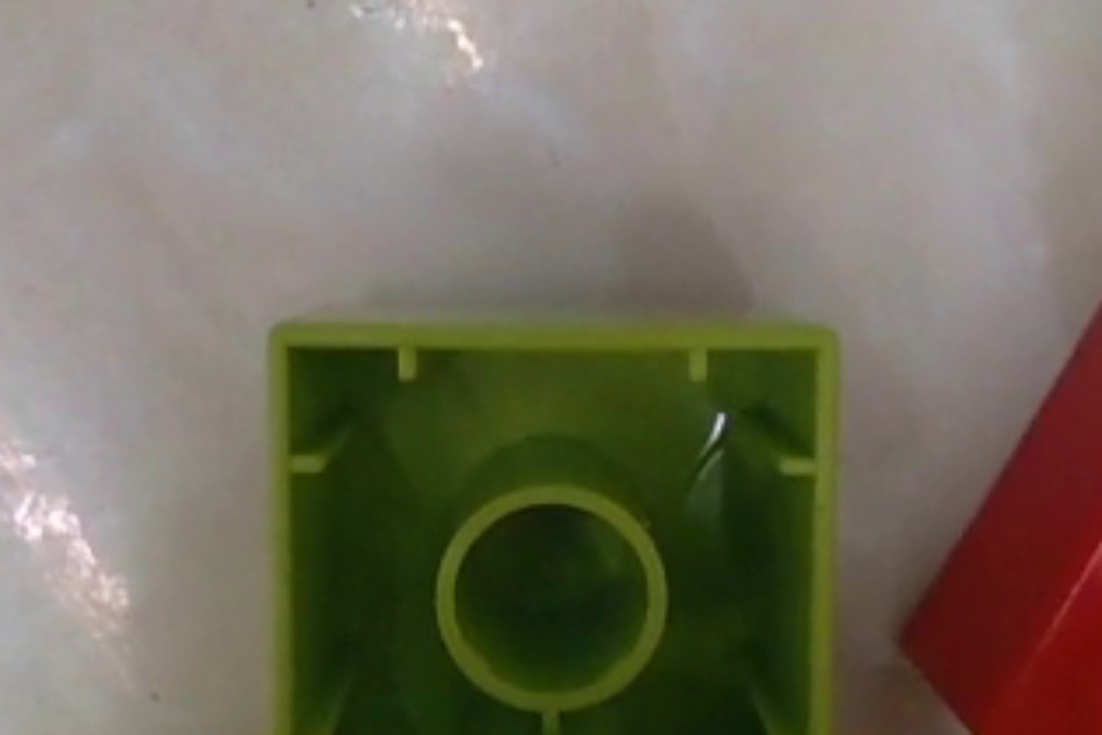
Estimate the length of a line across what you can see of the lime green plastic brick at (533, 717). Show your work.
Real size ~ 3.1 cm
Edge pixels: (281, 717), (827, 717)
Size in pixels = 827 - 281 = 546 px
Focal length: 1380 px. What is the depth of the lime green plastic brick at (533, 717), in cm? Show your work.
Distance from the camera = focal length * real size / size in pixels = 1380 * 3.1 / 546 = 7.8 cm
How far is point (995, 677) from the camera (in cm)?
8.6
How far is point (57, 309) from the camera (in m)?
0.099
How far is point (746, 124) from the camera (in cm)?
9.8
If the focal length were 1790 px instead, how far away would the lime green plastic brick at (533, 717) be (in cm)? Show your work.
Distance from the camera = focal length * real size / size in pixels = 1790 * 3.1 / 546 = 10.2 cm
